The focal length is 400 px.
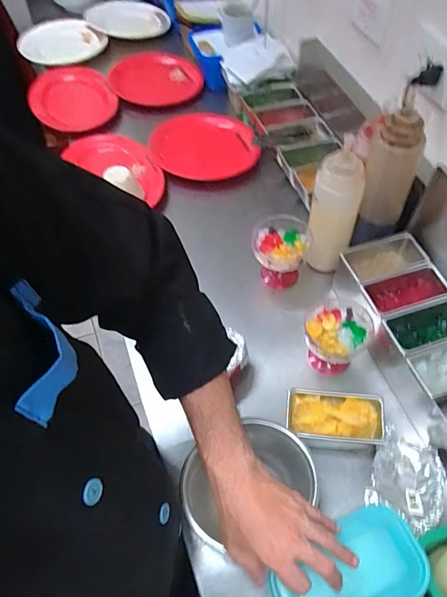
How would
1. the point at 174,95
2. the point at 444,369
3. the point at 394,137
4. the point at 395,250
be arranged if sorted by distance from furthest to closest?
the point at 174,95 > the point at 395,250 > the point at 394,137 > the point at 444,369

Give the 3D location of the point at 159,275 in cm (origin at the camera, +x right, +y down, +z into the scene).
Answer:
(-5.5, -1.0, 39.5)

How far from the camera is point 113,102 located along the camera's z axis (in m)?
1.199

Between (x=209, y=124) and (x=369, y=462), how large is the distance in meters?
0.826

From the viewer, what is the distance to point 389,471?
0.504m

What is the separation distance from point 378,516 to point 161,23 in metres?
1.476

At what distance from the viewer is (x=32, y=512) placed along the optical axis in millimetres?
239

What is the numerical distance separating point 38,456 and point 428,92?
0.750 metres

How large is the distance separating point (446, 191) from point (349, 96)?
1.229ft

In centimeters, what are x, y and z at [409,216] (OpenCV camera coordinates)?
(32.8, -12.3, 71.4)

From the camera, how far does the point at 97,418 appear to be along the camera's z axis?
0.982 feet

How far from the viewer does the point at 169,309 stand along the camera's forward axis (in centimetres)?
39.8

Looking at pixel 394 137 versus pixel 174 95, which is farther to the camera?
pixel 174 95

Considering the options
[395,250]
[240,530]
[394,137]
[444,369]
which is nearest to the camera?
[240,530]

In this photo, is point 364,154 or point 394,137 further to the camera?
point 364,154

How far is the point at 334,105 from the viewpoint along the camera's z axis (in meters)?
0.984

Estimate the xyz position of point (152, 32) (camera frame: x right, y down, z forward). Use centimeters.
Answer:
(-18.2, -71.3, 143.4)

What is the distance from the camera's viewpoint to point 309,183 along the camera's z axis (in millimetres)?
875

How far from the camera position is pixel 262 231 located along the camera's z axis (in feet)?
2.490

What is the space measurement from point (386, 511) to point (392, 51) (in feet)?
2.597

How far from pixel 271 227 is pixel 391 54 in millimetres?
372

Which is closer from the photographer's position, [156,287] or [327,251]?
[156,287]

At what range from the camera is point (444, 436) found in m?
0.533
